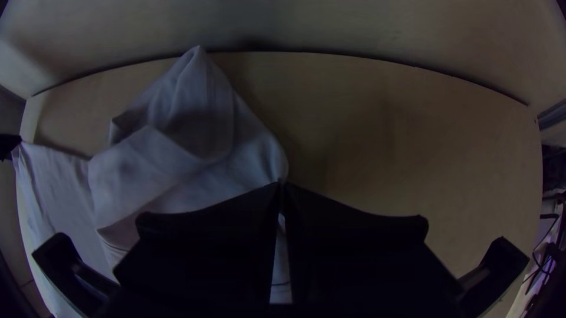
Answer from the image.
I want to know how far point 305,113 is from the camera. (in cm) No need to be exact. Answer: Approximately 12 centimetres
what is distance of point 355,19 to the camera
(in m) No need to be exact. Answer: Approximately 0.12 metres
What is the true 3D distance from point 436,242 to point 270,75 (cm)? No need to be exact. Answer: Approximately 17 centimetres
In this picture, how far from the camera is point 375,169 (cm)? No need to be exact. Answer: Approximately 11 centimetres
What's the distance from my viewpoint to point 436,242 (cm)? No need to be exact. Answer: Approximately 9 centimetres
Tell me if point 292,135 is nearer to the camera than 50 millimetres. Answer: No
